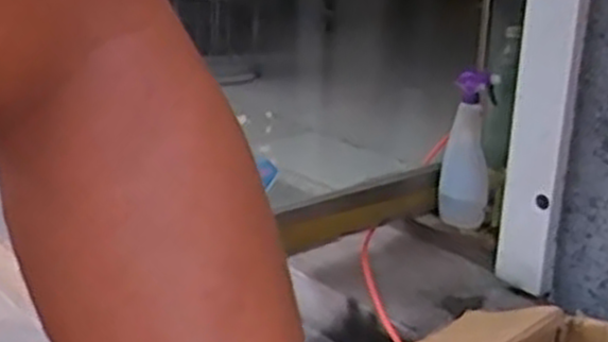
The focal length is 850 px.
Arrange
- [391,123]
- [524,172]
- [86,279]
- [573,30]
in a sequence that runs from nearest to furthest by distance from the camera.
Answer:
[86,279]
[573,30]
[524,172]
[391,123]

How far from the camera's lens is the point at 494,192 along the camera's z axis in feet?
5.068

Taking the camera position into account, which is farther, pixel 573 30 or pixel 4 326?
pixel 4 326

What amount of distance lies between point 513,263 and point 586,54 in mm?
379

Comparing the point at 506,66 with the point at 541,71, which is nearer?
the point at 541,71

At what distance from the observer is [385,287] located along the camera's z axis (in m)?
1.453

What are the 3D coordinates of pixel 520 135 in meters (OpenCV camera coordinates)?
(0.347, -0.057, 1.365)

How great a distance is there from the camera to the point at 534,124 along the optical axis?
52.55 inches

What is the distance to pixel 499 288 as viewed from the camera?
144.3 centimetres

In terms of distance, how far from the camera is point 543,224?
1.385m

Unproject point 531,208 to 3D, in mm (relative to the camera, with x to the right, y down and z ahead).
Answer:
(369, 61, 1383)

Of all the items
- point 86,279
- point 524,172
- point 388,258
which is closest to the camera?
point 86,279

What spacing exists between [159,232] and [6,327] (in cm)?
162.1

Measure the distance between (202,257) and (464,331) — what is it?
110.7cm

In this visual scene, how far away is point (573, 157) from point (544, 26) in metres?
0.213

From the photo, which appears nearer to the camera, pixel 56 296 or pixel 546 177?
pixel 56 296

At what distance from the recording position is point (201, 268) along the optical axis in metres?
0.256

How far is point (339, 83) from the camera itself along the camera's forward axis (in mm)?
2206

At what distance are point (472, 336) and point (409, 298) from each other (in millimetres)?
164

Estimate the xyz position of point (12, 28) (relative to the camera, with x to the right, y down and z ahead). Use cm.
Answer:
(-9.3, -4.5, 26.7)

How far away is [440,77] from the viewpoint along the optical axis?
180.8 centimetres

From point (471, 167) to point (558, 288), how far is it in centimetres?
29.7

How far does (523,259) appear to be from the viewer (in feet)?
4.646
